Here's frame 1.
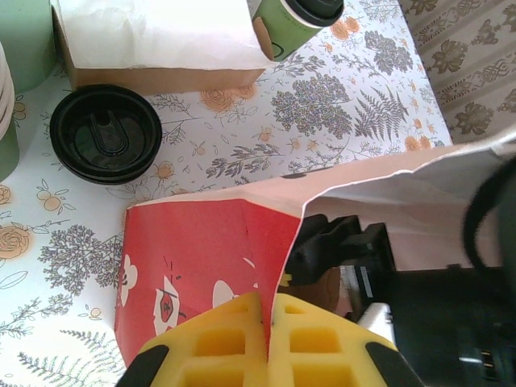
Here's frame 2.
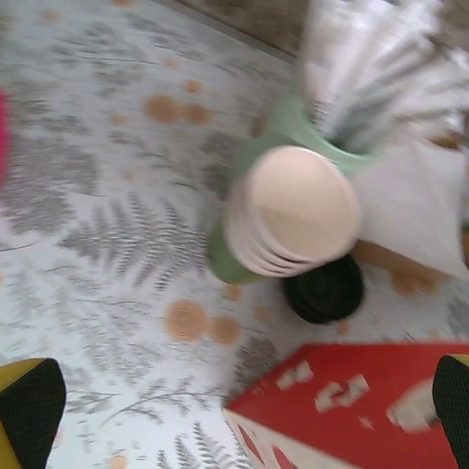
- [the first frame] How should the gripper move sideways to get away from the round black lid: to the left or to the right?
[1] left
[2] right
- [2]
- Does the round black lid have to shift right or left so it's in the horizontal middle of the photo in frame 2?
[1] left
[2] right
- [1]
